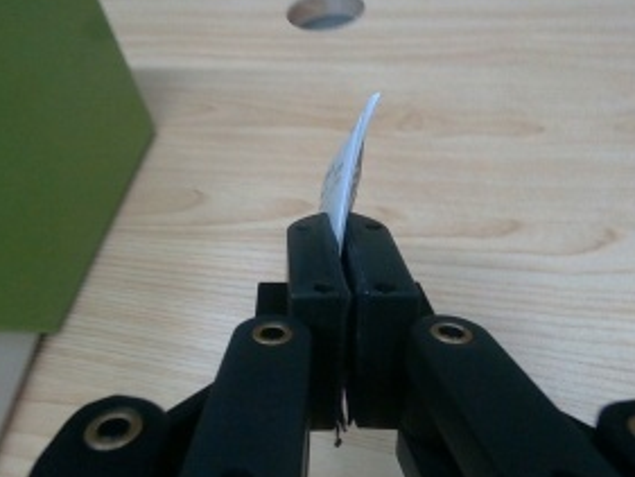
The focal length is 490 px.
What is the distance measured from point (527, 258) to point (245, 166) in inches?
5.03

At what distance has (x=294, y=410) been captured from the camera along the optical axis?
5.9 cm

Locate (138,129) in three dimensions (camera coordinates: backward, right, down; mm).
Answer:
(-234, -87, -53)

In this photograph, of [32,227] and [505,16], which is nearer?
[32,227]

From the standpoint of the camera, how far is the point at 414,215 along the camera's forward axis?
20.4cm

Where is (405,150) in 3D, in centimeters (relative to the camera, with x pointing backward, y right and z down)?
(-22.8, 4.0, -4.0)

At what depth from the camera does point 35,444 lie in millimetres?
161

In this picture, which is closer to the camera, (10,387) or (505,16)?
(10,387)

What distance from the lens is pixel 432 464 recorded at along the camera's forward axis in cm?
7.2

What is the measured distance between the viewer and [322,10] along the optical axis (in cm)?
32.5

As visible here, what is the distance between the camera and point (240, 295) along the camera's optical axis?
18.8cm

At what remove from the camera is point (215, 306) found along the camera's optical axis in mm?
187

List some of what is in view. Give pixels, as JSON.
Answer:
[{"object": "thin white packet", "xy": [349, 172]}]

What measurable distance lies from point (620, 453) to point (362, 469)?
0.342 feet

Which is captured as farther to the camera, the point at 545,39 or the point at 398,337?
the point at 545,39

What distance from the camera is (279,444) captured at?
5.3 centimetres

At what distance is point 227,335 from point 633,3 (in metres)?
0.281

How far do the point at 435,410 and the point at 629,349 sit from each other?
12.8 centimetres
